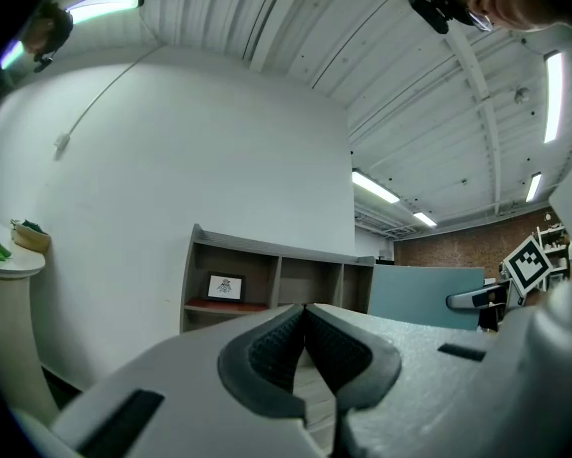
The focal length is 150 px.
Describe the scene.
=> A gripper with dark, textured fingers points into a room with a large white wall and a white ribbed ceiling lit by strip lights. A grey shelving unit holding a small framed picture stands against the wall, with a blue-grey panel beside it. On the right there is a black-and-white square marker, with a brick wall in the background.
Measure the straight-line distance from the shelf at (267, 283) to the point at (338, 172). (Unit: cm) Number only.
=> 85.0
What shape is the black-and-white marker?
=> Square, tilted like a diamond.
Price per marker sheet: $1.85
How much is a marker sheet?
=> A marker sheet costs $1.85.
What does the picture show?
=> It shows a wide-angle view from behind a gripper in a white-walled room with a shelving unit and bright ceiling lights.
